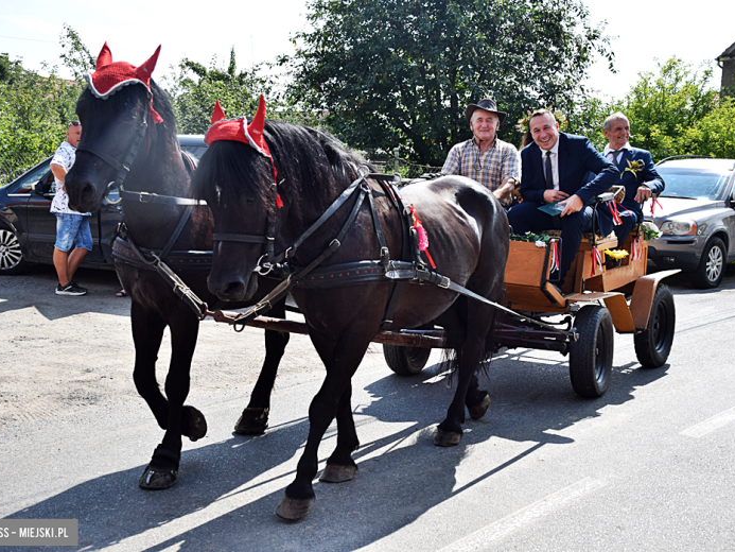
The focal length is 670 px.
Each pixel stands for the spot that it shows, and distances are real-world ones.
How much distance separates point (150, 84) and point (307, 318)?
145cm

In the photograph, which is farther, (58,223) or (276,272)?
(58,223)

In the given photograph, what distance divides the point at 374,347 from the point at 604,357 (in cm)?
290

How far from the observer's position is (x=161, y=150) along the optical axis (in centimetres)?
353

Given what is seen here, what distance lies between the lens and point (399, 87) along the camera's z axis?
14.2 metres

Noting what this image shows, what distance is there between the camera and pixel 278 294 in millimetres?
3412

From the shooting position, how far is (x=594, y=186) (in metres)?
5.28

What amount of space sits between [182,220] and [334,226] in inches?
34.7

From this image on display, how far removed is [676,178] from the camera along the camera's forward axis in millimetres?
12281

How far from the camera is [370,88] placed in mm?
13868

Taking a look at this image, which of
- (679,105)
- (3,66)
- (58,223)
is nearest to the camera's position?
(58,223)

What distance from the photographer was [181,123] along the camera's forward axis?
1782 centimetres

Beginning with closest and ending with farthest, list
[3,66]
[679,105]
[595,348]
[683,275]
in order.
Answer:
[595,348], [683,275], [679,105], [3,66]

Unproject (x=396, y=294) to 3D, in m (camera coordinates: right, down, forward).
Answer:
(0.16, 0.10, 3.65)

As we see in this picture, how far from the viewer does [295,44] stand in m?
15.6

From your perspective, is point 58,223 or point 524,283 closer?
point 524,283

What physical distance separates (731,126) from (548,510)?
1683 cm

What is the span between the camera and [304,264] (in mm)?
3323

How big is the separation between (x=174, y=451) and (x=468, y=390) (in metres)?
2.15

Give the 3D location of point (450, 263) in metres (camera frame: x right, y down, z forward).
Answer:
(0.51, -0.08, 4.15)

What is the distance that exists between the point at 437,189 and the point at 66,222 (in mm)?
5446

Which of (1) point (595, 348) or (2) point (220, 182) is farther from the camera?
(1) point (595, 348)

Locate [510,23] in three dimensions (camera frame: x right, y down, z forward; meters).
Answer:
(2.98, -5.24, 13.99)
